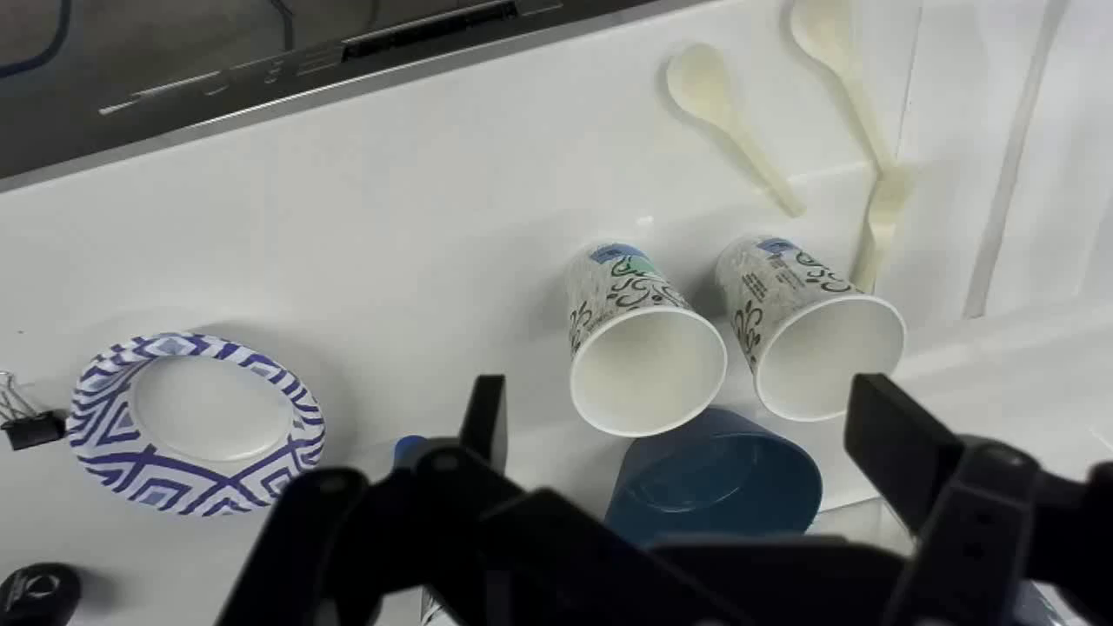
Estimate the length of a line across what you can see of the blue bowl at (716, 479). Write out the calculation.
Real span ≈ 15.4 cm
Edge pixels: (617, 481), (815, 465)
Span in pixels = √((815 − 617)² + (481 − 465)²) = 199 px
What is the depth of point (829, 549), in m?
0.10
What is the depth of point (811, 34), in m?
0.37
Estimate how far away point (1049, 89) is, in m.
0.42
